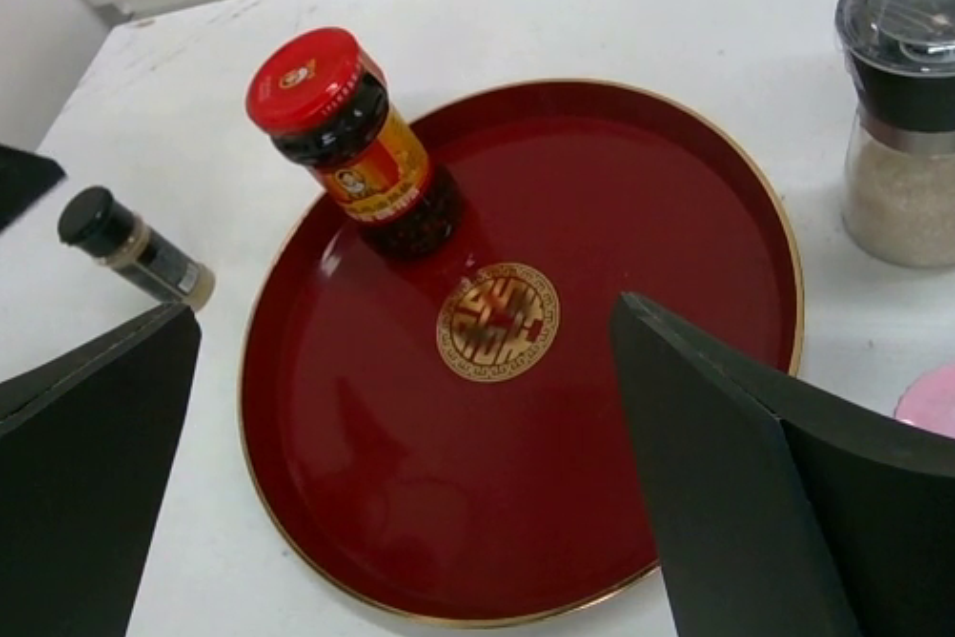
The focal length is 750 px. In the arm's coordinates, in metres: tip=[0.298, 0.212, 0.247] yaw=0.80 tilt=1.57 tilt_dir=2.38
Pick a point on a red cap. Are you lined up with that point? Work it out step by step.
Red cap: pixel (305, 79)
Where the gripper would land, going straight down: (656, 581)
Offset right in the picture: about -0.097 m
Offset up in the picture: about 0.206 m
Picture right, in the arm's axes = (cos(yaw), sin(yaw)) = (cos(0.80), sin(0.80)) = (0.697, 0.717)
Picture up, in the arm's axes = (-sin(yaw), cos(yaw)) = (-0.717, 0.697)
Move = offset right * picture right + offset up * picture up = -0.097 * (0.697, 0.717) + 0.206 * (-0.717, 0.697) = (-0.215, 0.074) m
New position = tip + move = (0.298, 0.212) + (-0.215, 0.074) = (0.083, 0.286) m
Length of the move = sqrt((-0.215)^2 + 0.074^2) = 0.227 m
Lined up (within 0.02 m)? 0.227 >= 0.02, so no
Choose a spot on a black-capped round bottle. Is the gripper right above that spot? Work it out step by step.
Black-capped round bottle: pixel (100, 226)
Where the gripper would land, going straight down: (656, 581)
Offset right in the picture: about -0.267 m
Offset up in the picture: about 0.203 m
Picture right, in the arm's axes = (cos(yaw), sin(yaw)) = (cos(0.80), sin(0.80)) = (0.697, 0.717)
Picture up, in the arm's axes = (-sin(yaw), cos(yaw)) = (-0.717, 0.697)
Move = offset right * picture right + offset up * picture up = -0.267 * (0.697, 0.717) + 0.203 * (-0.717, 0.697) = (-0.332, -0.050) m
New position = tip + move = (0.298, 0.212) + (-0.332, -0.050) = (-0.034, 0.162) m
Length of the move = sqrt((-0.332)^2 + (-0.050)^2) = 0.336 m
Lined up (within 0.02 m)? 0.336 >= 0.02, so no
